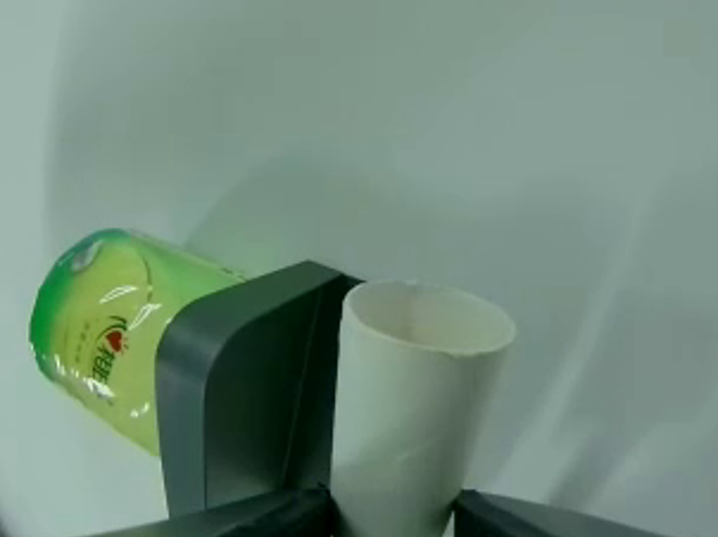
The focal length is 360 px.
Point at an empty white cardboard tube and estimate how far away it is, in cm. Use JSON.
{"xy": [410, 426], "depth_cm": 7.7}
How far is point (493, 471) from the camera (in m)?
0.188
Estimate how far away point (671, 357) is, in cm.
14.6
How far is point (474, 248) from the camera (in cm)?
15.6
